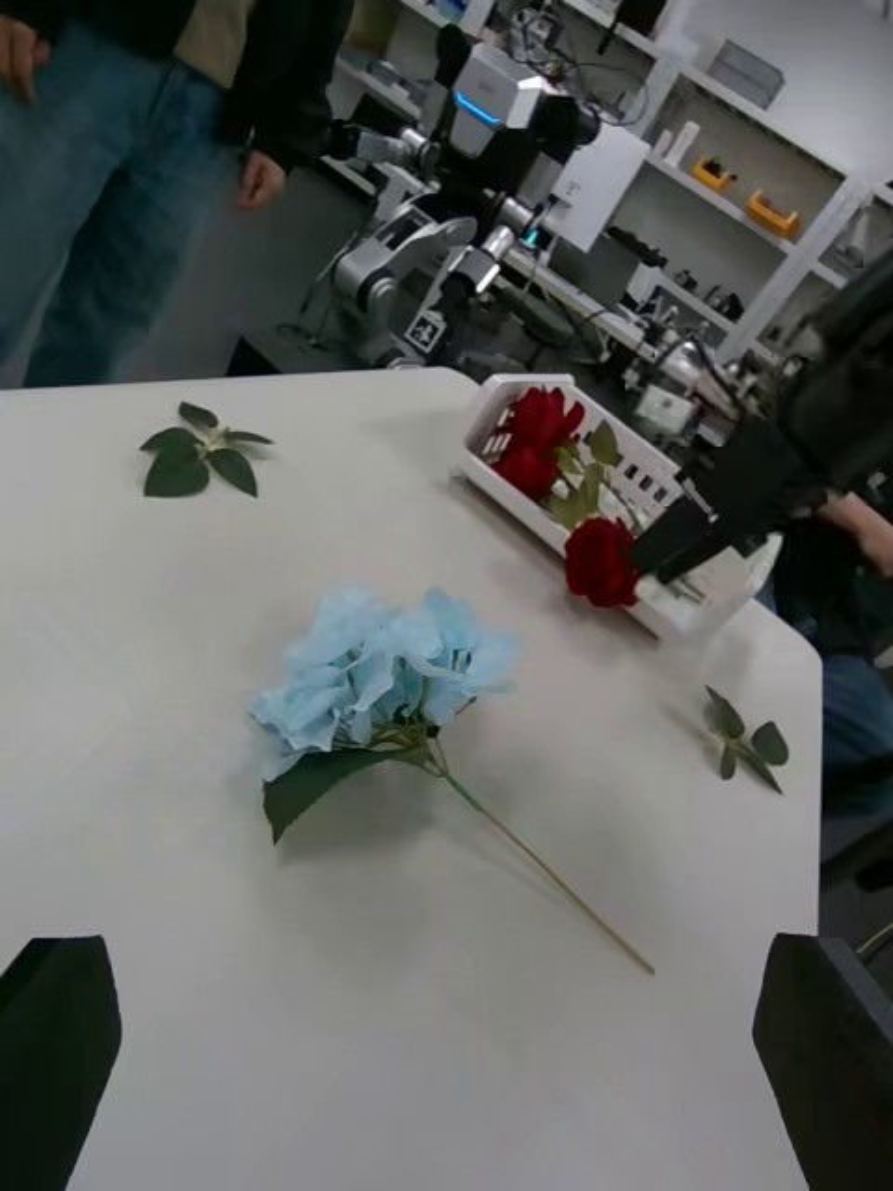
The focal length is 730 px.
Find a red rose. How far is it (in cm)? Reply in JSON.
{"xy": [531, 473], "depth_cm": 83.3}
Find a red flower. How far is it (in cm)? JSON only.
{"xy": [540, 419], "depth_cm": 84.3}
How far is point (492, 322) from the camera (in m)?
4.500
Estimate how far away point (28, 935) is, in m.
0.290
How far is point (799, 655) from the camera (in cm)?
100.1
